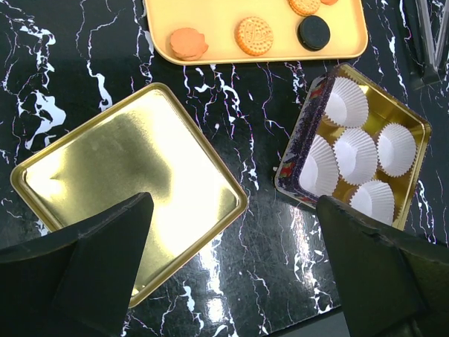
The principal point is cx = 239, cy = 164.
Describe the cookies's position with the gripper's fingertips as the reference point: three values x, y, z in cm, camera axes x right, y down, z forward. (2.1, -17.9, 20.7)
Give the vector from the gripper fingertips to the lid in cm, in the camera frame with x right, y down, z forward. (-11.6, -0.6, 15.6)
